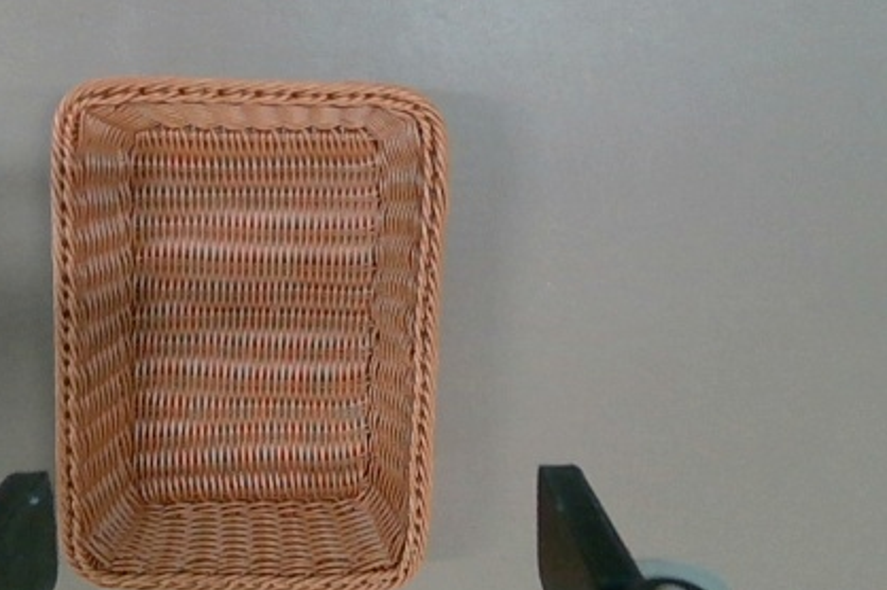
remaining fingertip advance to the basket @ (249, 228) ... 0.409 m
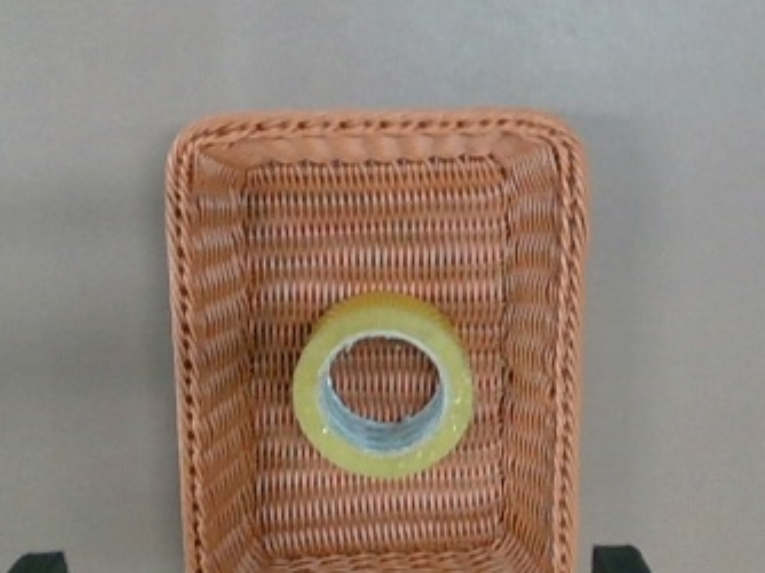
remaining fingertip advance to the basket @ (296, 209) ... 0.419 m
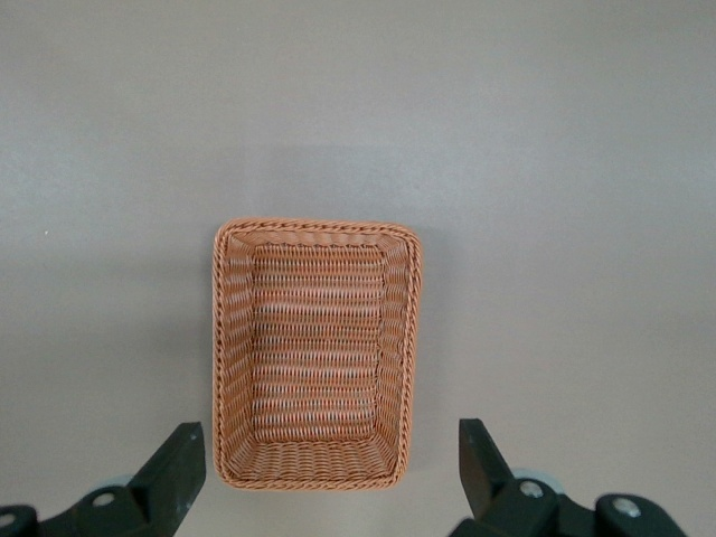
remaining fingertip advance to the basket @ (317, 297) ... 0.409 m
